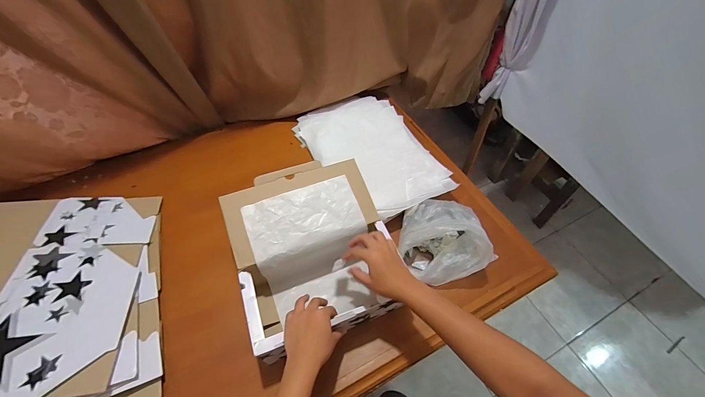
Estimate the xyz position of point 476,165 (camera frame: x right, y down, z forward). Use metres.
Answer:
(0.726, -0.195, 1.793)

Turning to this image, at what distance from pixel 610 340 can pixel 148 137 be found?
75.08 inches

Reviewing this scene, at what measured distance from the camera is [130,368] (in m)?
0.509

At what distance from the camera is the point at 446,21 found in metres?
0.925

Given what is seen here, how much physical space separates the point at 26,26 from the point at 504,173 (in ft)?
6.206

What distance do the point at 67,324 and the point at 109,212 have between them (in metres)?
0.263

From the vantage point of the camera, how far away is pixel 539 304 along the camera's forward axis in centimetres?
136.5

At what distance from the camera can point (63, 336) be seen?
508mm

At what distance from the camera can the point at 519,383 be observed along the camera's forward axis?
352mm

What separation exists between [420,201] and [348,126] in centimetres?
32.7

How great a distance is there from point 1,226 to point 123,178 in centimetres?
24.0

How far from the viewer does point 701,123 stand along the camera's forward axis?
0.692 m

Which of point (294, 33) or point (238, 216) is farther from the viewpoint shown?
point (294, 33)

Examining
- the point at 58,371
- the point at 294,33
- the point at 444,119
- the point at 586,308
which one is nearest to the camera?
the point at 58,371

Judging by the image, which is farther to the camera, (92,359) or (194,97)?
(194,97)

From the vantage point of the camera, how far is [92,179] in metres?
0.802

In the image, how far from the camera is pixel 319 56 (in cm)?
77.7

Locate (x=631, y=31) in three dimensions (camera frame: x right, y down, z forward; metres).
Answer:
(0.676, -0.404, 0.739)

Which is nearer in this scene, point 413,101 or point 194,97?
point 194,97

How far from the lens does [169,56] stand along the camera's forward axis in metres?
0.692

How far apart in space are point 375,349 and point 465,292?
8.67 inches

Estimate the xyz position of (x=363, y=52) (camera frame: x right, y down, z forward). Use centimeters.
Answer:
(3.1, -40.3, 84.5)

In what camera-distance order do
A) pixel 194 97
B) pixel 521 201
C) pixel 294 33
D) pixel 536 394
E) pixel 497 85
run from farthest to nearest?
pixel 521 201 → pixel 497 85 → pixel 194 97 → pixel 294 33 → pixel 536 394
